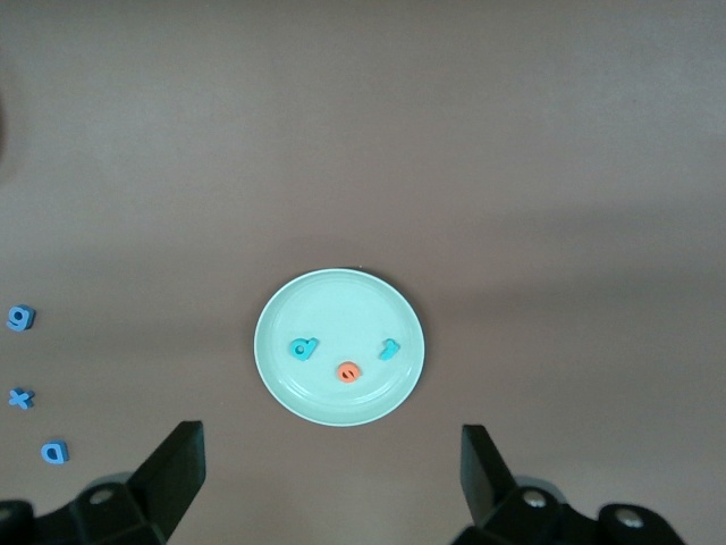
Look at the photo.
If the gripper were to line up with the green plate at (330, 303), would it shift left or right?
Left, that's it.

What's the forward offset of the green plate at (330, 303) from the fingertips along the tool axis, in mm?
Estimated 348 millimeters.

